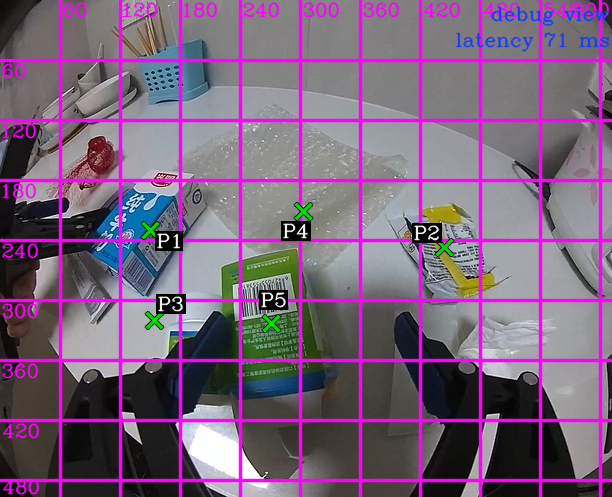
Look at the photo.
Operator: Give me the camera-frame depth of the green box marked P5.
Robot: Around 12.1 cm.
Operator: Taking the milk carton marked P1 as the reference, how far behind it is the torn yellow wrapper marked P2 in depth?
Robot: Around 2.8 cm.
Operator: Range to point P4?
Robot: Around 22.8 cm.
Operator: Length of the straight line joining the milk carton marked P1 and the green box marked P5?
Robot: Around 12.4 cm.
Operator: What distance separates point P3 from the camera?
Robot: Around 16.6 cm.
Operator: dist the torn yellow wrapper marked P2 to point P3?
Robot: Around 25.1 cm.
